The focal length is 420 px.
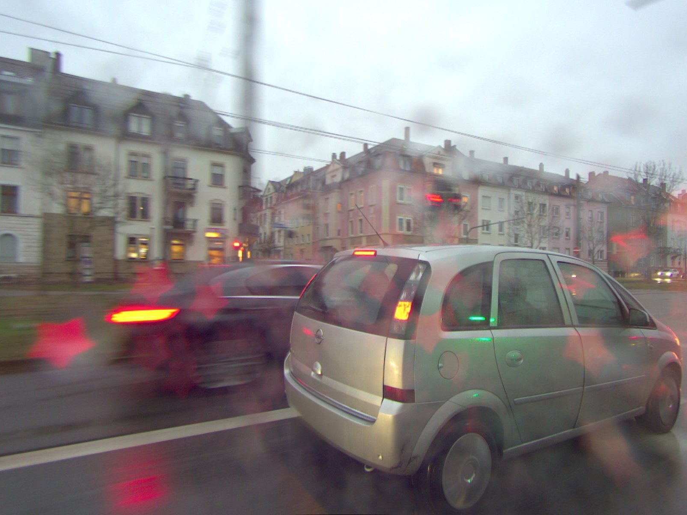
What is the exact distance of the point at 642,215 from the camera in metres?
38.1

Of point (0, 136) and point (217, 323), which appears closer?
point (217, 323)

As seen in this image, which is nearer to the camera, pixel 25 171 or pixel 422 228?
pixel 25 171

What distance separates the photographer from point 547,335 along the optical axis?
302 cm

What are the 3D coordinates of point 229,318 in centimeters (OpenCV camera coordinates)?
(-125, 64, 466)

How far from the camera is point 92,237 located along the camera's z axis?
34317mm

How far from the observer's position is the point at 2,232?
103 feet

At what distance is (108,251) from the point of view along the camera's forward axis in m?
34.9

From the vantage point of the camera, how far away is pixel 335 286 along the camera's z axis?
7.27ft

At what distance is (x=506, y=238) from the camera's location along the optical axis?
59.0 m

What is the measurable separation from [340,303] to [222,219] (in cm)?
3937

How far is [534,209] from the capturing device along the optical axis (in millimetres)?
62057

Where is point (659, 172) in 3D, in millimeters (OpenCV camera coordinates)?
(27934, -7223, 37232)

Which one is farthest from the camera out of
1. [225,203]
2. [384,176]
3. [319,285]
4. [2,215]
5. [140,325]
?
[384,176]

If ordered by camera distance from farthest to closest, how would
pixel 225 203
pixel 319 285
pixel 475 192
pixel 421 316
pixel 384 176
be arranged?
pixel 475 192 → pixel 384 176 → pixel 225 203 → pixel 421 316 → pixel 319 285

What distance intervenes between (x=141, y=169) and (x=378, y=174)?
25.2 m

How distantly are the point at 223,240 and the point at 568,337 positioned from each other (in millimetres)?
38906

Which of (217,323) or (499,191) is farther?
(499,191)

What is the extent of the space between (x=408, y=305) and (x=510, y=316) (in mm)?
829

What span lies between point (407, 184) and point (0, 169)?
38.2 meters

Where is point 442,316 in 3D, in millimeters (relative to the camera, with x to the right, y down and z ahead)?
(553, 314, 2344)

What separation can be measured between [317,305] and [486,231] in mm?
58424

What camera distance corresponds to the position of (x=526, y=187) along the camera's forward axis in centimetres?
6083
